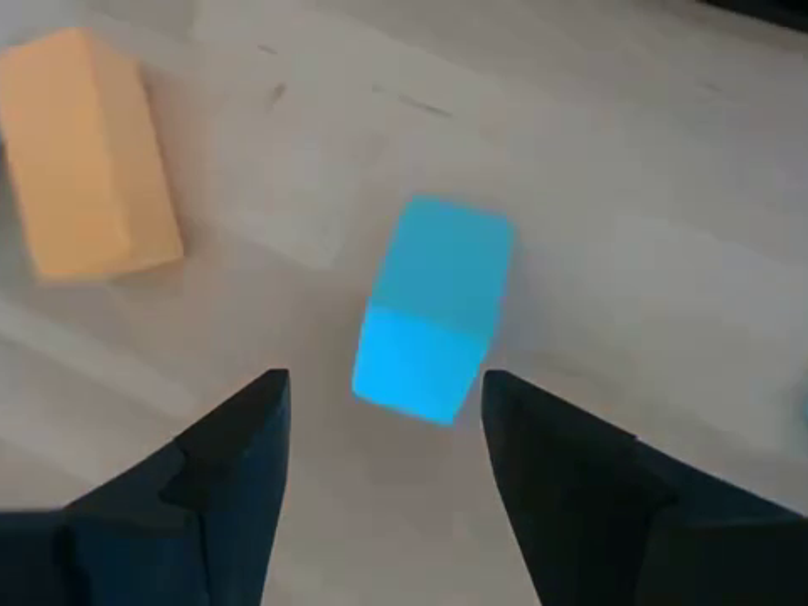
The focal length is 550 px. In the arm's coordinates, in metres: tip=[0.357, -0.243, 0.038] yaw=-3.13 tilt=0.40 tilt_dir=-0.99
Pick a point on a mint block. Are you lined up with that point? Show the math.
Mint block: at (430, 329)
Where the gripper would land: (403, 383)
Offset right in the picture ≈ 0.005 m
Offset up in the picture ≈ 0.012 m
Picture right, in the arm's axes = (cos(yaw), sin(yaw)) = (cos(-3.13), sin(-3.13)) = (-1.000, -0.012)
Picture up, in the arm's axes = (-sin(yaw), cos(yaw)) = (0.012, -1.000)
Move = offset right × picture right + offset up × picture up = 0.005 × (-1.000, -0.012) + 0.012 × (0.012, -1.000) = (-0.005, -0.012) m
Goal = tip + move = (0.357, -0.243) + (-0.005, -0.012) = (0.352, -0.255) m
Length of the move = √((-0.005)² + (-0.012)²) = 0.013 m
Lined up (within 0.02 m)? 0.013 < 0.02, so yes
